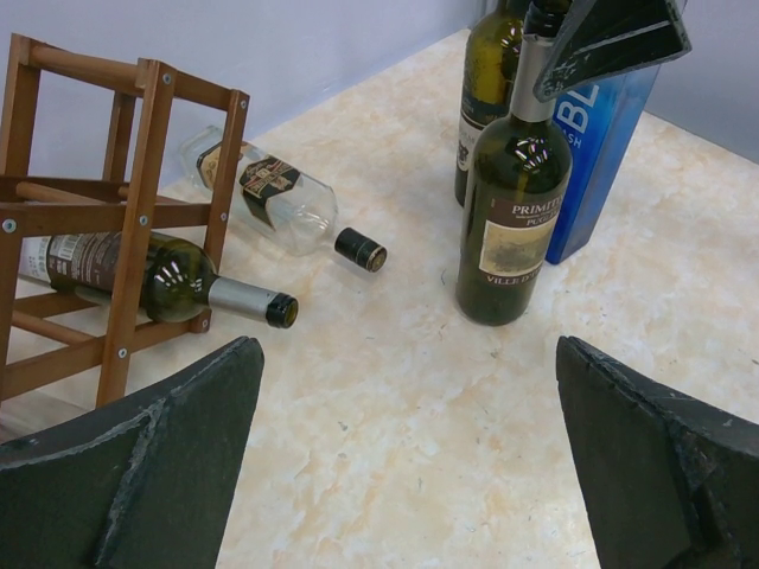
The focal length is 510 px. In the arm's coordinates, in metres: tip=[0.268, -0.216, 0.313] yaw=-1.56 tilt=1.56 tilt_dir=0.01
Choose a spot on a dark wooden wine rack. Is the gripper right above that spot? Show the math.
Dark wooden wine rack: pixel (19, 208)
Where the gripper would land: (424, 566)
Gap right in the image ≈ -0.227 m
Gap up in the image ≈ 0.139 m
Image right, in the arm's axes = (cos(yaw), sin(yaw)) = (cos(-1.56), sin(-1.56)) = (0.011, -1.000)
Image up, in the arm's axes = (-sin(yaw), cos(yaw)) = (1.000, 0.011)
Move = gap right × image right + gap up × image up = -0.227 × (0.011, -1.000) + 0.139 × (1.000, 0.011) = (0.137, 0.229) m
Goal = tip + move = (0.268, -0.216) + (0.137, 0.229) = (0.405, 0.013) m
Distance to move = √(0.137² + 0.229²) = 0.267 m
Lined up (within 0.02 m)? 0.267 ≥ 0.02, so no
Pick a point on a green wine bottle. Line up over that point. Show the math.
Green wine bottle: pixel (493, 38)
Where the gripper would land: (424, 566)
Gap right in the image ≈ 0.072 m
Gap up in the image ≈ 0.366 m
Image right, in the arm's axes = (cos(yaw), sin(yaw)) = (cos(-1.56), sin(-1.56)) = (0.011, -1.000)
Image up, in the arm's axes = (-sin(yaw), cos(yaw)) = (1.000, 0.011)
Move = gap right × image right + gap up × image up = 0.072 × (0.011, -1.000) + 0.366 × (1.000, 0.011) = (0.367, -0.068) m
Goal = tip + move = (0.268, -0.216) + (0.367, -0.068) = (0.635, -0.284) m
Distance to move = √(0.367² + (-0.068)²) = 0.373 m
Already lined up (within 0.02 m)? 0.373 ≥ 0.02, so no
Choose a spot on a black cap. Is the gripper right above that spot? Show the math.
Black cap: pixel (358, 248)
Where the gripper would land: (424, 566)
Gap right in the image ≈ -0.058 m
Gap up in the image ≈ 0.270 m
Image right, in the arm's axes = (cos(yaw), sin(yaw)) = (cos(-1.56), sin(-1.56)) = (0.011, -1.000)
Image up, in the arm's axes = (-sin(yaw), cos(yaw)) = (1.000, 0.011)
Move = gap right × image right + gap up × image up = -0.058 × (0.011, -1.000) + 0.270 × (1.000, 0.011) = (0.269, 0.061) m
Goal = tip + move = (0.268, -0.216) + (0.269, 0.061) = (0.537, -0.155) m
Distance to move = √(0.269² + 0.061²) = 0.276 m
Lined up (within 0.02 m)? 0.276 ≥ 0.02, so no
